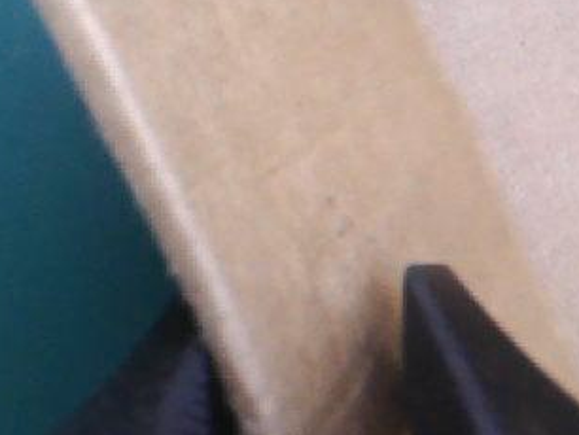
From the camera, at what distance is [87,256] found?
0.196 metres

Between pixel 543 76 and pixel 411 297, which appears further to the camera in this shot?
pixel 543 76

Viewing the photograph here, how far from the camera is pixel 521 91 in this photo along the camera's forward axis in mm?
184

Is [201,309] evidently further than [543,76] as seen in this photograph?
No

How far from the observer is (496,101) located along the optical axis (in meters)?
0.184

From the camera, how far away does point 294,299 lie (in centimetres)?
10.2

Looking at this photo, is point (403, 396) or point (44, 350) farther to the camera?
point (44, 350)

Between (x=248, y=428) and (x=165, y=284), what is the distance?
0.106 meters

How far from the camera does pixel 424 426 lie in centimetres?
10.7

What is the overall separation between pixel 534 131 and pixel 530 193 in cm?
1.3

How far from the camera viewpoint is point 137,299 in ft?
0.650

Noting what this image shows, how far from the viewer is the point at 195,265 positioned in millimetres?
91

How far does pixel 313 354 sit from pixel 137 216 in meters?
0.099

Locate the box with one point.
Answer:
[280, 65]

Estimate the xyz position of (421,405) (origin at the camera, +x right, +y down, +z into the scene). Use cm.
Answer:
(1.5, 2.1, 10.9)

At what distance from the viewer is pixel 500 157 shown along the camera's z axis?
187mm

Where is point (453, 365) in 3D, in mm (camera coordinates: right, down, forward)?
(16, 14, 93)
